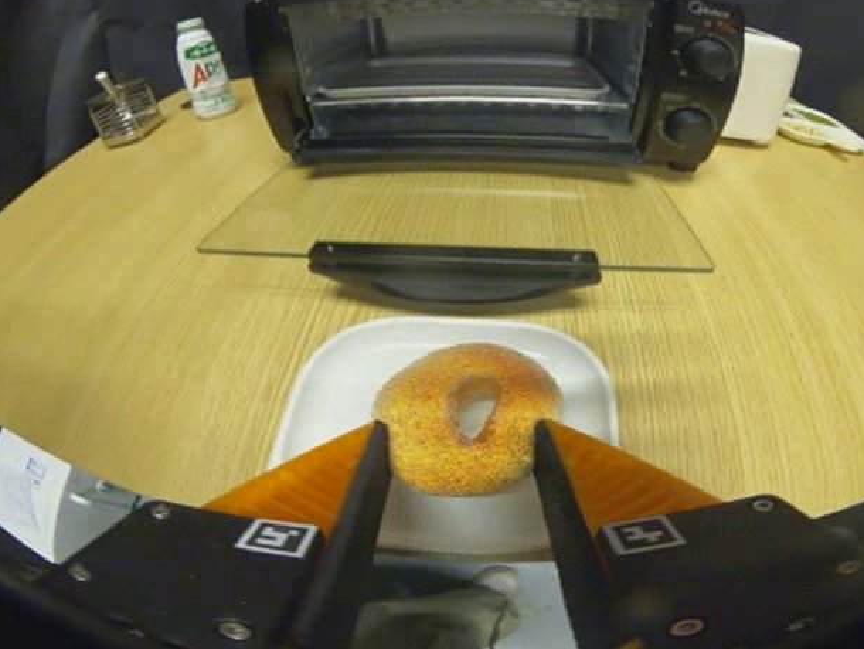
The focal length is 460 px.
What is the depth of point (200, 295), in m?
0.259
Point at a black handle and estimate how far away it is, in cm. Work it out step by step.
Location: (455, 268)
Opposite edges: (310, 271), (600, 281)
Apparent size = sqrt((600 - 310)**2 + (281 - 271)**2) = 290 px
Physical size ~ 14.8 cm
Depth = focal length * physical size / apparent size = 460 * 14.8 / 290 = 23.5 cm
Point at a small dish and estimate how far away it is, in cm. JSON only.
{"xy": [825, 126], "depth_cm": 46.2}
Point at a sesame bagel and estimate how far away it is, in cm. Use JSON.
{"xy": [451, 452], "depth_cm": 13.3}
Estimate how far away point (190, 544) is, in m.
0.060
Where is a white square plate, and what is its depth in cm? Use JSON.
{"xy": [351, 367], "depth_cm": 20.8}
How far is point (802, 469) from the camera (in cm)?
14.9
